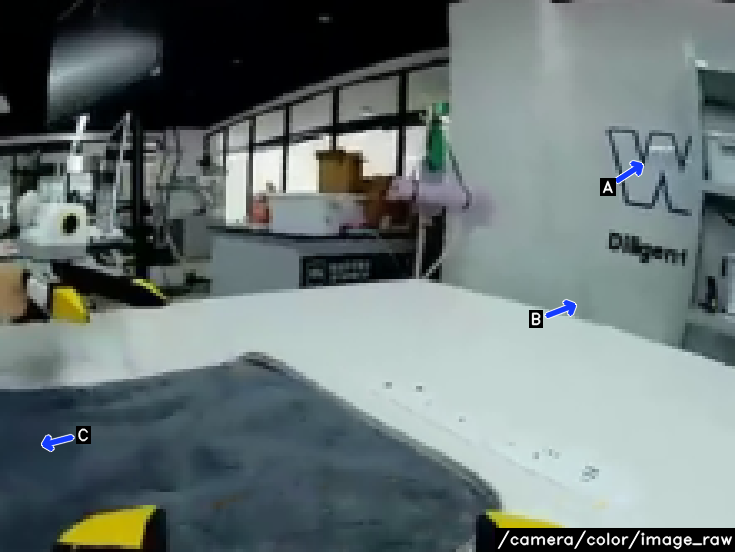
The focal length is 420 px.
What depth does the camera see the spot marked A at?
about 83.2 inches
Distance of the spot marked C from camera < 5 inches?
no
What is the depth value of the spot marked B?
about 93.2 inches
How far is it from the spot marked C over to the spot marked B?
about 103.7 inches
